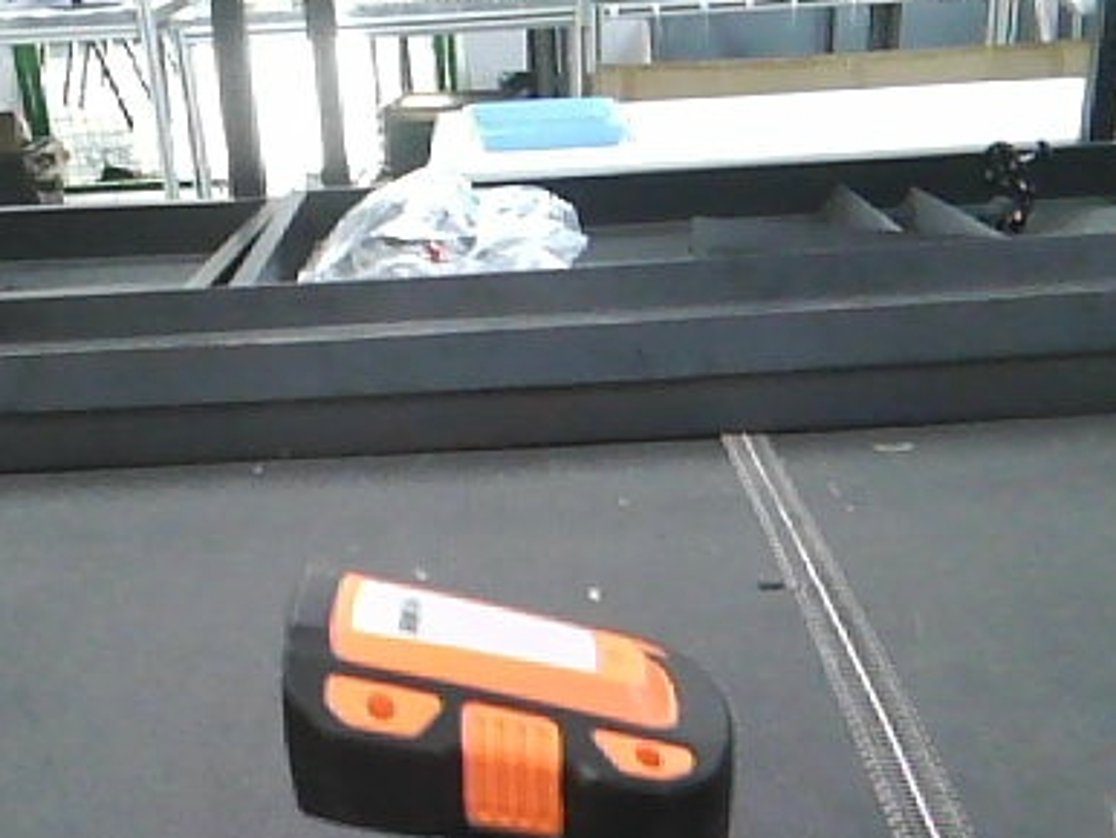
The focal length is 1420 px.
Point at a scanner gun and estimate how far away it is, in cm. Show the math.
Pixel: (504, 723)
Endpoints: (287, 728), (726, 833)
Apparent span = sqrt((726 - 287)**2 + (833 - 728)**2) = 451 px
Actual span ~ 9.6 cm
Depth = focal length * actual span / apparent span = 1420 * 9.6 / 451 = 30.2 cm
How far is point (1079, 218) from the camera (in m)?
1.741
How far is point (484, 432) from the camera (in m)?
0.890
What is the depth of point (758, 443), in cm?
87.2
